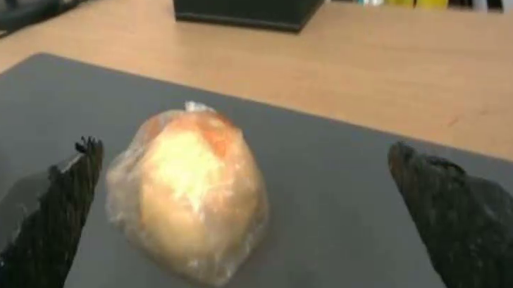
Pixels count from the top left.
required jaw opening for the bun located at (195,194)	9.0cm.
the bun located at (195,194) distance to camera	17.7cm.
